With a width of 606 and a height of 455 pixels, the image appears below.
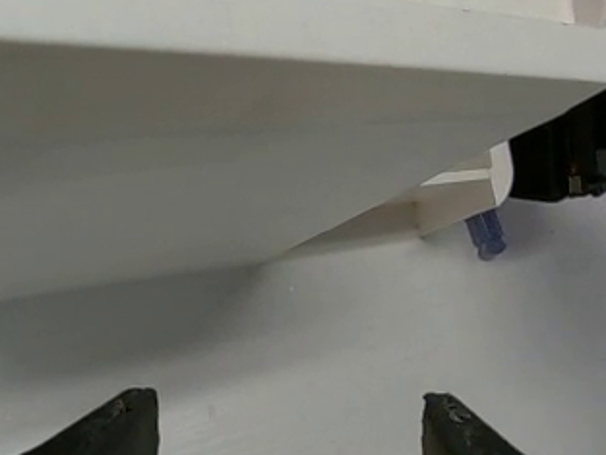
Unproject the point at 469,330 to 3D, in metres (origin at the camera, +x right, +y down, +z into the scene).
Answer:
(0.104, 0.064, 0.471)

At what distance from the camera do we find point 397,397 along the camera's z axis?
0.439 metres

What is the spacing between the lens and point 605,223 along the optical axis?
539mm

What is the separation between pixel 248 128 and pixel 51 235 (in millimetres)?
97

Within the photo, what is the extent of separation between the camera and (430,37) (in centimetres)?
16.4

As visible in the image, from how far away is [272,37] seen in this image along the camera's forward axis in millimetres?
141

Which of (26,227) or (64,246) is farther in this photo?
(64,246)

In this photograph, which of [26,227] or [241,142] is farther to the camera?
[26,227]

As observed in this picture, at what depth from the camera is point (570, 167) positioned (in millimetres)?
410

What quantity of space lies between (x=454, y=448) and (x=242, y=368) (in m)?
0.302

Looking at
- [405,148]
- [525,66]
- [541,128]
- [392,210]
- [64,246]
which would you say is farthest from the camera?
[392,210]

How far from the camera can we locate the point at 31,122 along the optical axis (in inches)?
5.82

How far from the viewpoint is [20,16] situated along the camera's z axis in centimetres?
11.6

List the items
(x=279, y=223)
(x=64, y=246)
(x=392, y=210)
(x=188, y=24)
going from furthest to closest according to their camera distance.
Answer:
(x=392, y=210), (x=279, y=223), (x=64, y=246), (x=188, y=24)

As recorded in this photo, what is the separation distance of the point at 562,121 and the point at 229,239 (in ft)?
0.654

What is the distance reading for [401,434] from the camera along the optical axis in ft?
1.426

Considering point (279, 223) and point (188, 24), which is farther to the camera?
point (279, 223)

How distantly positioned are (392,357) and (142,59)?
13.34 inches

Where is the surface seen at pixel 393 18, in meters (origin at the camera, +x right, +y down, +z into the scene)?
(0.018, -0.042, 0.159)

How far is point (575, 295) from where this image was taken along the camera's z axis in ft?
1.686

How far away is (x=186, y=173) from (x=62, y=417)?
20.7 centimetres

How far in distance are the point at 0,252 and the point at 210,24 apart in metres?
0.154

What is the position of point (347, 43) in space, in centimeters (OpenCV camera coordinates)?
(0.9, -3.5, 15.1)
